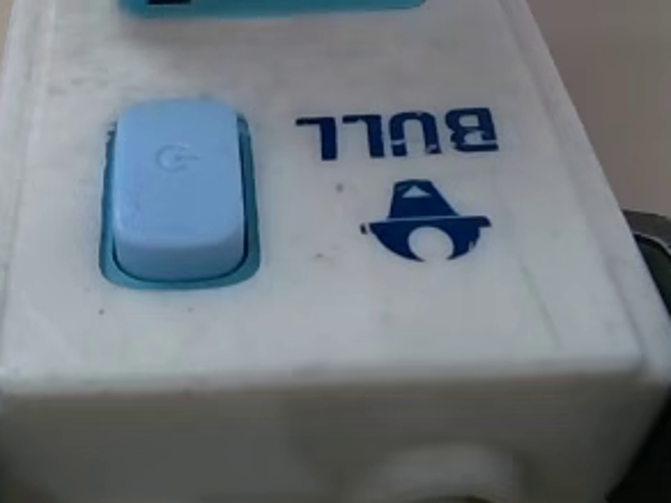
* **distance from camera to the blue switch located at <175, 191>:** 3 inches
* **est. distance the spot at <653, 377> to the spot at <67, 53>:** 2 inches
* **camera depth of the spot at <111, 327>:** 3 inches
